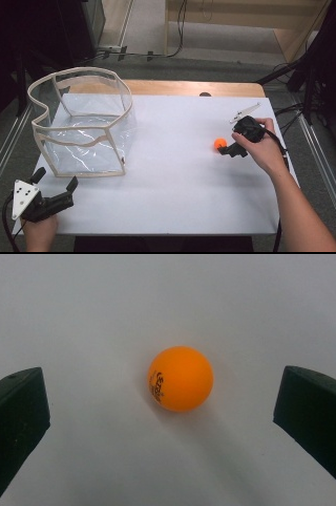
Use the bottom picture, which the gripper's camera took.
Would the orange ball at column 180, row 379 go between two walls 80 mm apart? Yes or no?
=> Yes
